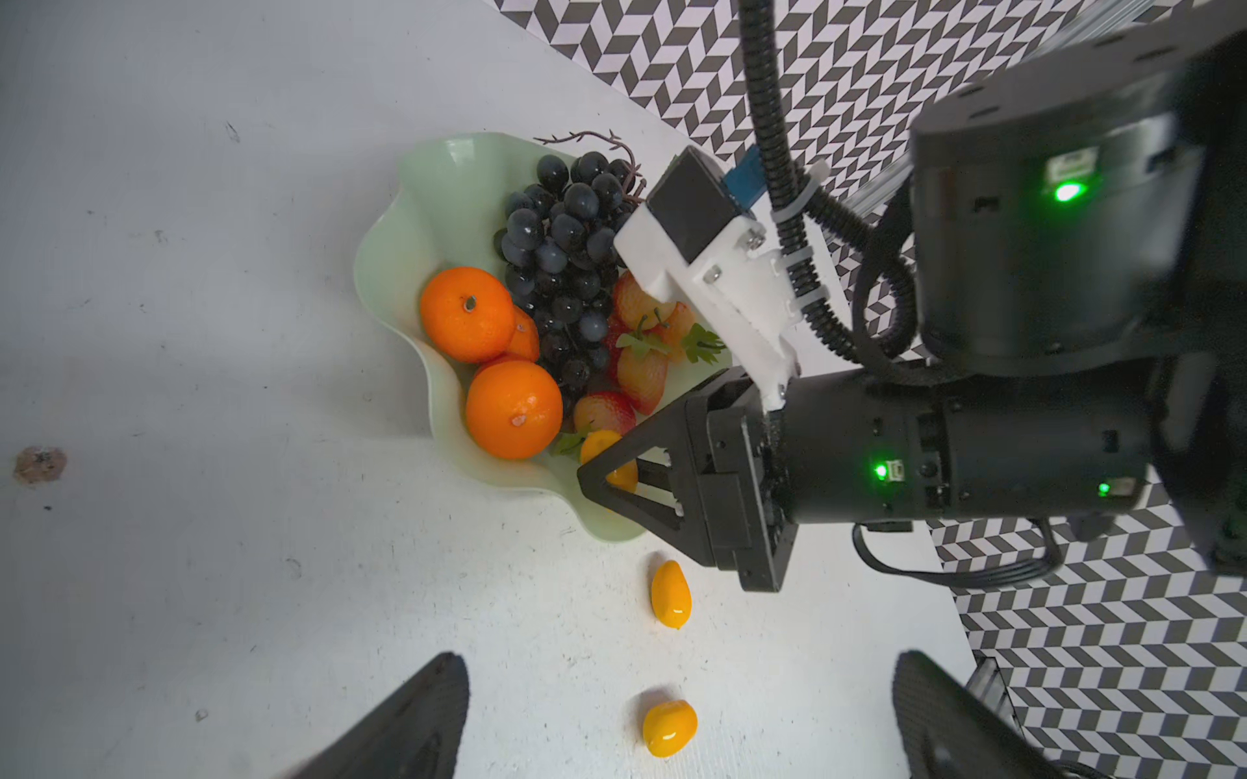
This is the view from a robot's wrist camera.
gripper opening for the orange fruit @ column 513, row 393 (millimeters) = 43
the fruit bowl camera depth (millimeters) = 224
the strawberry @ column 630, row 309 distance from the fruit bowl @ column 443, row 217 (millimeters) = 108
